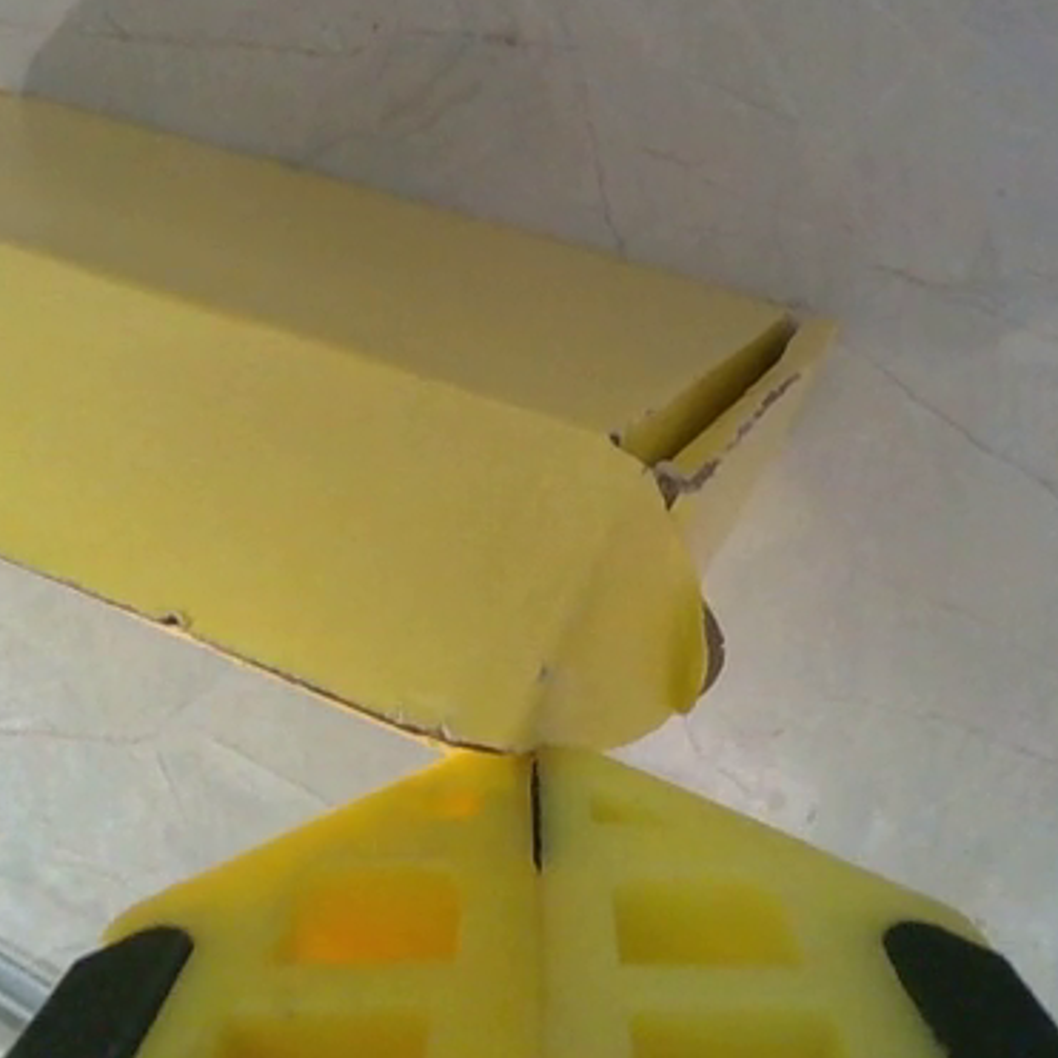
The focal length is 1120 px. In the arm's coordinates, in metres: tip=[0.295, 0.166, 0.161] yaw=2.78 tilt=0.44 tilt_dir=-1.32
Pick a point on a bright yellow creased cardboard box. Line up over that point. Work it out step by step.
Bright yellow creased cardboard box: pixel (412, 454)
Where the gripper would land: (719, 480)
Offset right in the image ~ -0.016 m
Offset up in the image ~ 0.027 m
Image right, in the arm's axes = (cos(yaw), sin(yaw)) = (cos(2.78), sin(2.78)) = (-0.935, 0.354)
Image up, in the arm's axes = (-sin(yaw), cos(yaw)) = (-0.354, -0.935)
Move = offset right * image right + offset up * image up = -0.016 * (-0.935, 0.354) + 0.027 * (-0.354, -0.935) = (0.005, -0.031) m
New position = tip + move = (0.295, 0.166) + (0.005, -0.031) = (0.300, 0.135) m
Distance to move = sqrt(0.005**2 + (-0.031)**2) = 0.031 m
Lined up before the move (within 0.02 m)? 0.031 >= 0.02, so no
